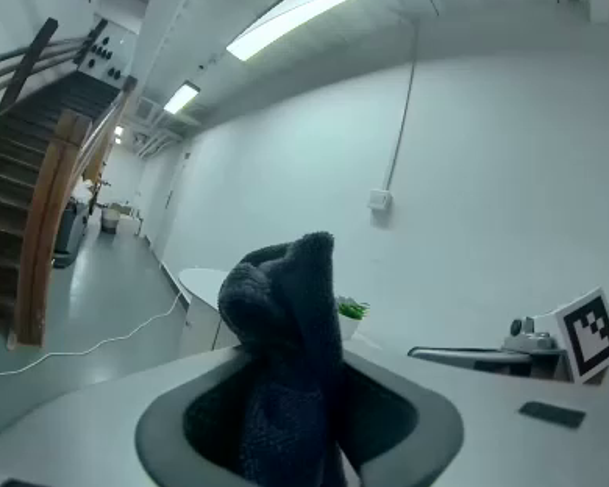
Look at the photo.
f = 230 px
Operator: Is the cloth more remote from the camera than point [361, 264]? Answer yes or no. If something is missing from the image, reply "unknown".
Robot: No
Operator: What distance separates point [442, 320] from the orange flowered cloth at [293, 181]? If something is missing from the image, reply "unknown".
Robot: unknown
